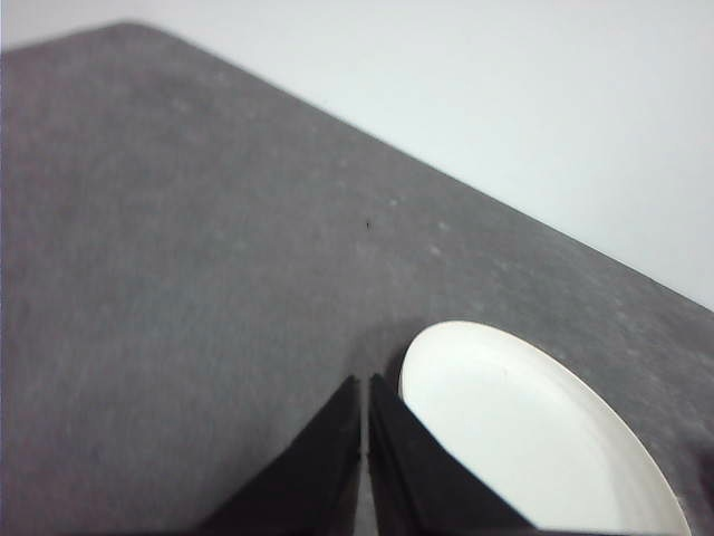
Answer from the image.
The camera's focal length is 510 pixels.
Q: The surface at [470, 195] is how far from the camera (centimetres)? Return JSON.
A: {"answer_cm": 71.2}
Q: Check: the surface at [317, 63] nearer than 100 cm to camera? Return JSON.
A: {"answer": true}
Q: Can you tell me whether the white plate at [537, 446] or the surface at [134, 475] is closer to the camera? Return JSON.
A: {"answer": "surface at [134, 475]"}
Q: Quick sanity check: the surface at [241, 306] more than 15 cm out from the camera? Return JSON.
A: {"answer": true}
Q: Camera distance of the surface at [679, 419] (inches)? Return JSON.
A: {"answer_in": 19.1}
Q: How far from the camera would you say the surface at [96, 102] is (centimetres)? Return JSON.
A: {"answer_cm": 41.8}
